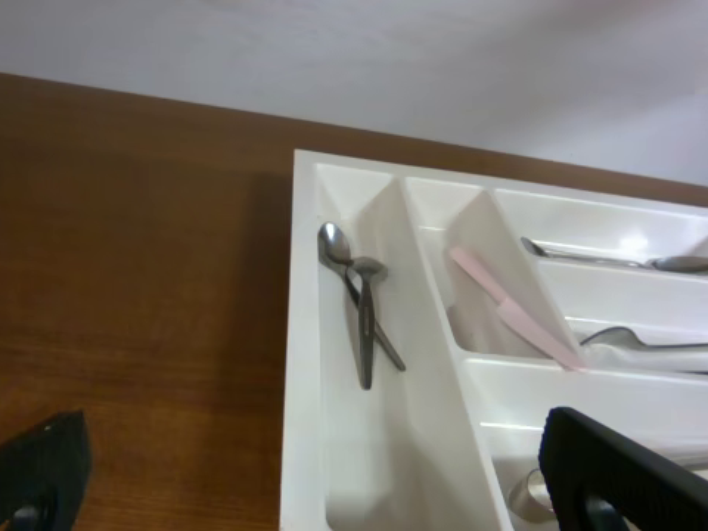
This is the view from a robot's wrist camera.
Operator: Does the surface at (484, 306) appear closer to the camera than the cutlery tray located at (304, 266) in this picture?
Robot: no
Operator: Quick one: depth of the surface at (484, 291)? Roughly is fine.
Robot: That's 38 cm.
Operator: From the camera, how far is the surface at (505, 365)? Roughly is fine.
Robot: 28 cm, roughly.
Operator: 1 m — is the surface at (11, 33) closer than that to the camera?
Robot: yes
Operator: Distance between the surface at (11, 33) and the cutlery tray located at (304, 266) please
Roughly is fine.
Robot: Straight line: 51 cm.
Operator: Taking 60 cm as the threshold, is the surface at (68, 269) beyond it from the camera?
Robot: no
